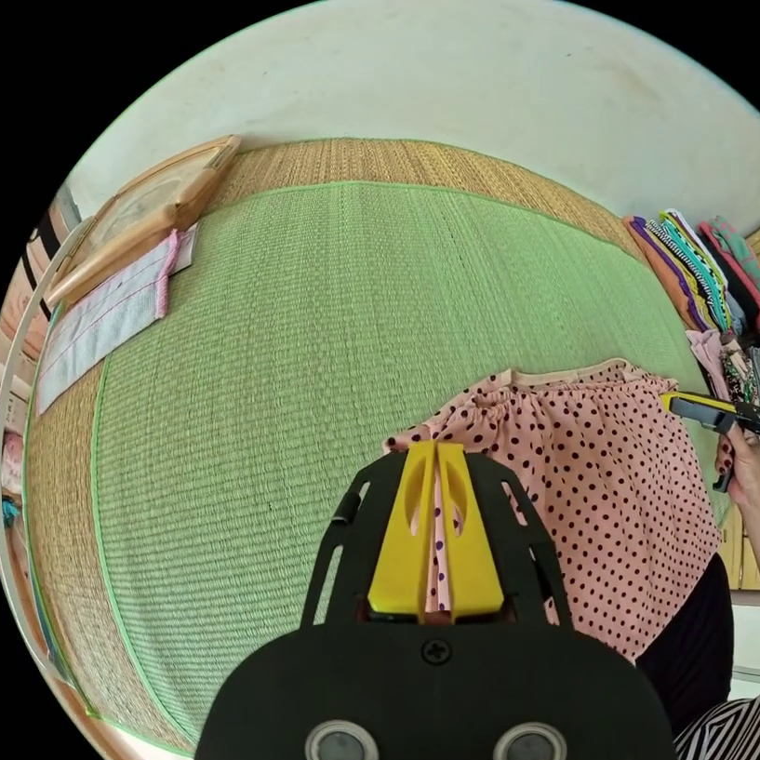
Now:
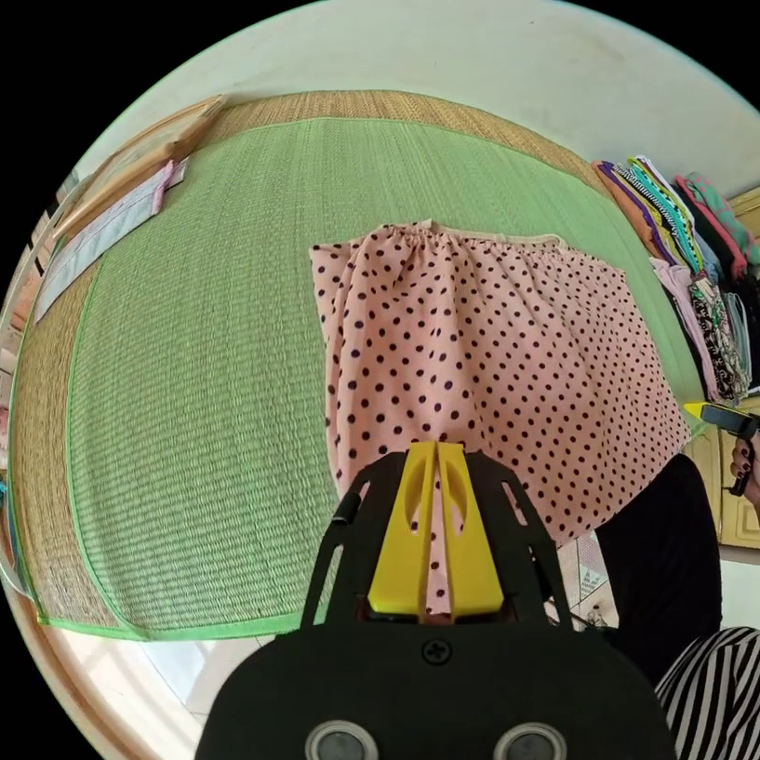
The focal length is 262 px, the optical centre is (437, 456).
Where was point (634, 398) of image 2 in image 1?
[677, 527]
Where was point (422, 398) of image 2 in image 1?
hidden
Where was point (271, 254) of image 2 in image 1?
[325, 426]
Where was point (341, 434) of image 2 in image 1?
hidden
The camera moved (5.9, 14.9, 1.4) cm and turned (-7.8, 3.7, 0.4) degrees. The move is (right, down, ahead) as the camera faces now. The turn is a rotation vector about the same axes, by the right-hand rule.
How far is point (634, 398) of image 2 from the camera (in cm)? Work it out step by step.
Same point in image 1: (677, 527)
Lens distortion: too large to triangulate
Estimated depth ≈ 30.7 cm
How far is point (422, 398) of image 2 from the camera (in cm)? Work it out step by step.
Same point in image 1: hidden, so can't triangulate
Estimated depth ≈ 19.8 cm
